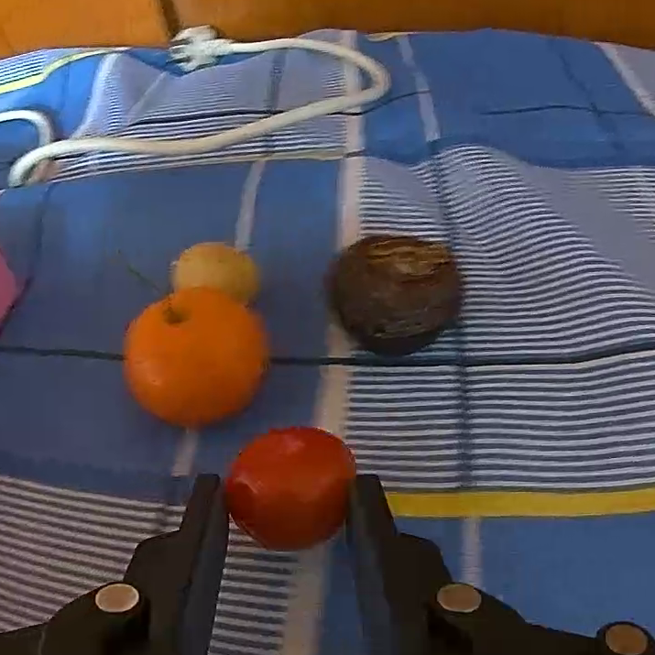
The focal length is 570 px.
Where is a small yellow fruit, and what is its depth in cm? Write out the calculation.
Pixel: (216, 269)
Edges: (174, 262), (259, 279)
Size in pixels = √((259 - 174)² + (279 - 262)²) = 87 px
Actual size ≈ 2.9 cm
Depth = focal length · actual size / size in pixels = 570 · 2.9 / 87 = 19.0 cm
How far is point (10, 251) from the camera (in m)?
0.229
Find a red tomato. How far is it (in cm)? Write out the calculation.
Pixel: (291, 498)
Edges: (226, 489), (350, 489)
Size in pixels = 350 - 226 = 124 px
Actual size ≈ 2.6 cm
Depth = focal length · actual size / size in pixels = 570 · 2.6 / 124 = 12.0 cm
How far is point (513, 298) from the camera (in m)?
0.174
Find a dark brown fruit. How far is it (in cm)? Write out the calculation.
Pixel: (395, 295)
Edges: (328, 295), (463, 295)
Size in pixels = 463 - 328 = 135 px
Actual size ≈ 4.0 cm
Depth = focal length · actual size / size in pixels = 570 · 4.0 / 135 = 16.9 cm
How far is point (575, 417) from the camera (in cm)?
14.1
